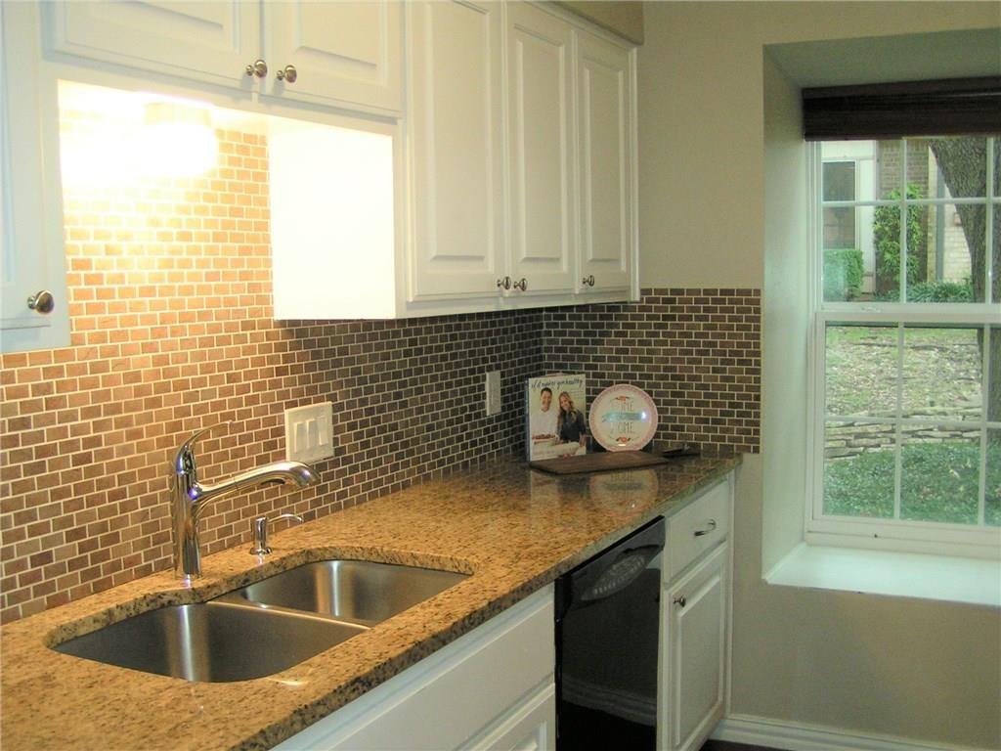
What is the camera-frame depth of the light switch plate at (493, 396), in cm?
315.6
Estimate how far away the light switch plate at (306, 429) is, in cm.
237.6
